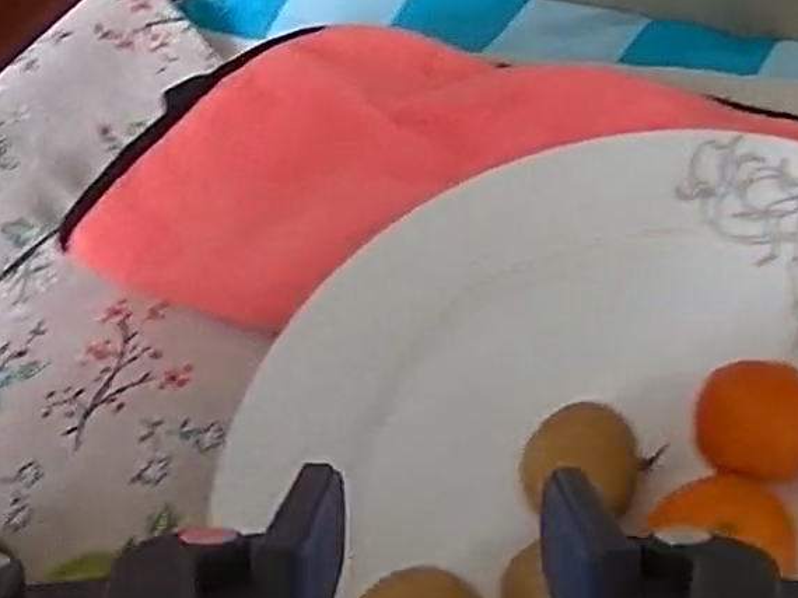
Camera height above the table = 9 inches
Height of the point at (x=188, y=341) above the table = 0 inches
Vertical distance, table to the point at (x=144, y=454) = 0 inches
